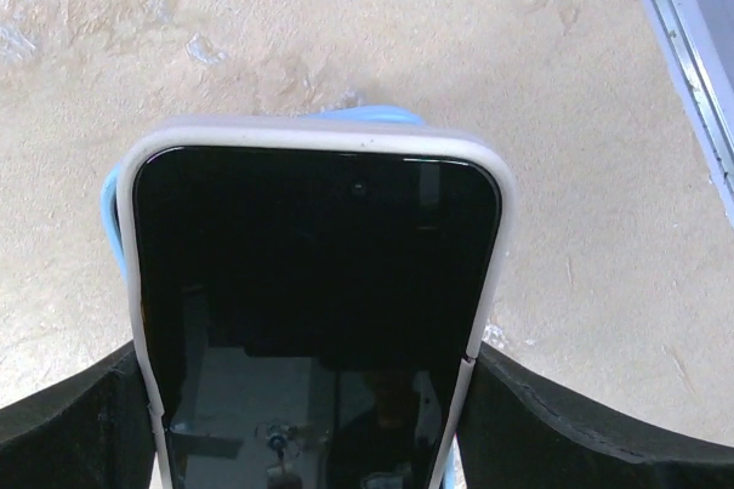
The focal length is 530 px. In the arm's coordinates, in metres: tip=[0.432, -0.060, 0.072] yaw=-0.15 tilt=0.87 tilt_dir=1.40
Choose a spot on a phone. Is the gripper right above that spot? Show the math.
Phone: pixel (313, 228)
Spot straight below the gripper: (308, 340)
Error right in the picture ≈ 0.001 m
Error up in the picture ≈ 0.027 m
Picture right, in the arm's axes = (cos(yaw), sin(yaw)) = (cos(-0.15), sin(-0.15)) = (0.989, -0.149)
Picture up, in the arm's axes = (-sin(yaw), cos(yaw)) = (0.149, 0.989)
Move = error right × picture right + error up × picture up = 0.001 × (0.989, -0.149) + 0.027 × (0.149, 0.989) = (0.005, 0.027) m
New position = tip + move = (0.432, -0.060) + (0.005, 0.027) = (0.437, -0.033) m
Distance to move = √(0.005² + 0.027²) = 0.027 m
Lined up (within 0.02 m)? 0.027 ≥ 0.02, so no
